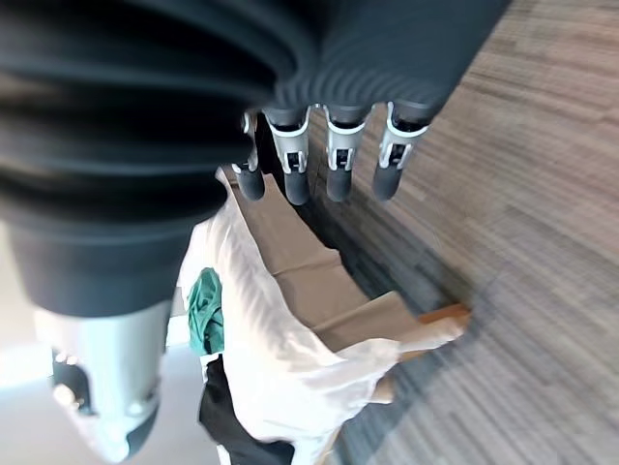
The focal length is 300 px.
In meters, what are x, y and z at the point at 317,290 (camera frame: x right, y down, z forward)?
(0.057, 0.107, 0.760)

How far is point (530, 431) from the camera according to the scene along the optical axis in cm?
71.1

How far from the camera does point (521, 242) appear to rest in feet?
2.181

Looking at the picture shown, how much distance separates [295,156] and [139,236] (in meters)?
0.092

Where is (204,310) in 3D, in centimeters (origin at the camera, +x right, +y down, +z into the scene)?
(-25.2, 17.6, 85.2)

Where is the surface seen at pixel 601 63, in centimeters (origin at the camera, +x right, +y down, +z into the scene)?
(52.2, -31.3, 50.7)

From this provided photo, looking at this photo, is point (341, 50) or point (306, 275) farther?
point (306, 275)

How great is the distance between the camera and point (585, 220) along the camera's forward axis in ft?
1.847

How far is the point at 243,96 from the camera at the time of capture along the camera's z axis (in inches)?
2.58

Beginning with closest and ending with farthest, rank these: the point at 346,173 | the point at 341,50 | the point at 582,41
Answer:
the point at 341,50 < the point at 346,173 < the point at 582,41

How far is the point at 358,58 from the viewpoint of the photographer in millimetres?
72

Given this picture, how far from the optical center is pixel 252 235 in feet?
2.855

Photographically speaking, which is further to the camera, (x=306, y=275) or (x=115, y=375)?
(x=306, y=275)

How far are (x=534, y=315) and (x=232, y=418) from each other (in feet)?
2.444

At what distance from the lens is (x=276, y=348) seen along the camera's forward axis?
608 mm

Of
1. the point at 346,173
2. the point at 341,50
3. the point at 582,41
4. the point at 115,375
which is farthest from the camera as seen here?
the point at 582,41

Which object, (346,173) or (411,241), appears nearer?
(346,173)

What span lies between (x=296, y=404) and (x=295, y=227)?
0.485 meters

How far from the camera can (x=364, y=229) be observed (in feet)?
3.575

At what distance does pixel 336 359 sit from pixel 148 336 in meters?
0.518

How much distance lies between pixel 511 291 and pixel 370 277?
1.477 ft

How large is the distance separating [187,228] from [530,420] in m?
0.943

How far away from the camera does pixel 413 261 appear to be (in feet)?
3.025
